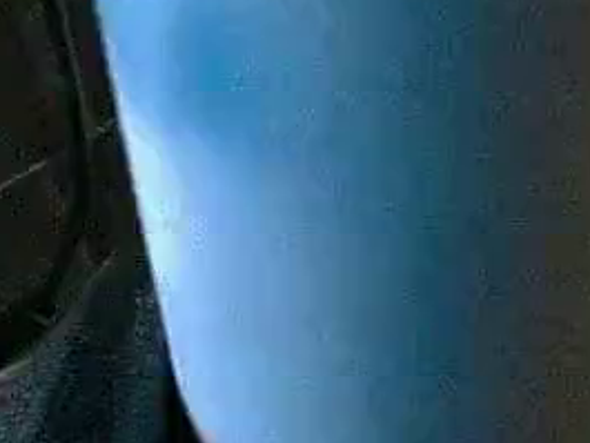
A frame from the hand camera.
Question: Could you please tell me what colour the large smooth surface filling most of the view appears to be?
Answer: It appears mostly blue, with a paler area towards its left edge.

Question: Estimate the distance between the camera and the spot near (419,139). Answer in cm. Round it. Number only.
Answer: 5

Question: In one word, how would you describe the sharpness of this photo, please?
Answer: Blurry

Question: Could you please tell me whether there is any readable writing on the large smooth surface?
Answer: No, none is visible.

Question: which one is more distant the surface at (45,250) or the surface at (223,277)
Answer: surface at (45,250)

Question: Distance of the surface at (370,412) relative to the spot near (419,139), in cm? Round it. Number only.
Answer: 2

